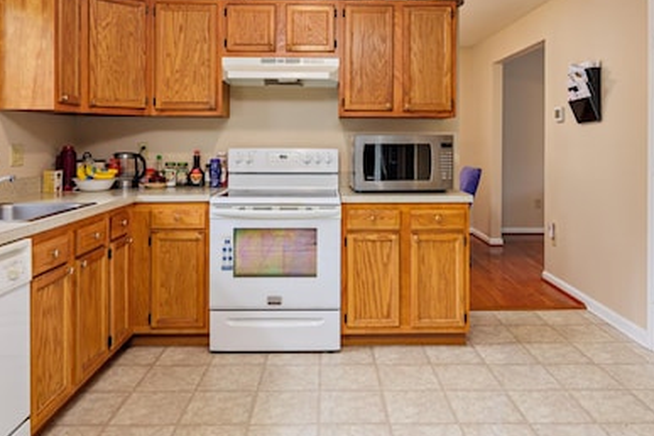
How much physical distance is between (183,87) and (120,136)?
0.68 metres

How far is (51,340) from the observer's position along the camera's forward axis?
7.38ft

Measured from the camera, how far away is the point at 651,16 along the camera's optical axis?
9.51 ft

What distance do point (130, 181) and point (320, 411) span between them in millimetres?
2034

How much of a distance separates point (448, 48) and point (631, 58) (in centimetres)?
113

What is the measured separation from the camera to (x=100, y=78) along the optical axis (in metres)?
3.12

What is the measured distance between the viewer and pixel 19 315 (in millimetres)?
1968

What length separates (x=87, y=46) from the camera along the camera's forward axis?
3.04m

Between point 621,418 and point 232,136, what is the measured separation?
2.76 metres

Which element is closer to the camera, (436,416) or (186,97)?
(436,416)

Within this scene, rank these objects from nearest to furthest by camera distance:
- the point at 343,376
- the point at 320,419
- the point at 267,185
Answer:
the point at 320,419 → the point at 343,376 → the point at 267,185

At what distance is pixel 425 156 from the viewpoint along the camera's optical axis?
320cm

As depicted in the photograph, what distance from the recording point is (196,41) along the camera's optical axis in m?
3.24

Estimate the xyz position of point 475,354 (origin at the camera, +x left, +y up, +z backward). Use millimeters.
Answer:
(-875, -789, -3130)

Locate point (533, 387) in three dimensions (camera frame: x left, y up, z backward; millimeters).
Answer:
(-1038, -845, -2688)

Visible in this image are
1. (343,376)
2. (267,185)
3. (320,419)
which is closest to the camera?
(320,419)

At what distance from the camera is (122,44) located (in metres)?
3.16

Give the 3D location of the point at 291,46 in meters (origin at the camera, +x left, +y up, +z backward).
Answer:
(0.22, 1.09, -3.24)

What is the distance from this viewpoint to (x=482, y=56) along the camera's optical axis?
620 centimetres

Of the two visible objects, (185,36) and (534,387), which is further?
(185,36)

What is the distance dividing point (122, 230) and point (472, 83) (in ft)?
16.4

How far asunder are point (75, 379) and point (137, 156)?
160 cm

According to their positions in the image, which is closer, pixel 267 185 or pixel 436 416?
pixel 436 416
